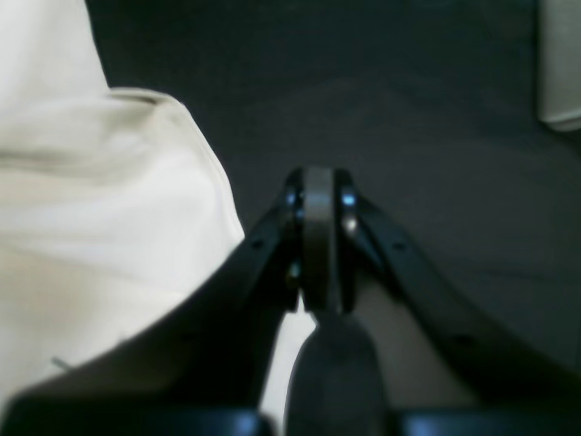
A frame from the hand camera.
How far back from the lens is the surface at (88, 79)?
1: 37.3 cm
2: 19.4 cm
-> 2
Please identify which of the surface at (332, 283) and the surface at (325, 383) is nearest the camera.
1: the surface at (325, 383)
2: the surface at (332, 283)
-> 2
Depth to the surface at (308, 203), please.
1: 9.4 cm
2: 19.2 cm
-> 1
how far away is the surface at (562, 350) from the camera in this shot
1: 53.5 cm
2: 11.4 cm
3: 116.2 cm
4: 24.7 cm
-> 4
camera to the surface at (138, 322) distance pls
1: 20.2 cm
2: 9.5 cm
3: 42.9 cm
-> 1
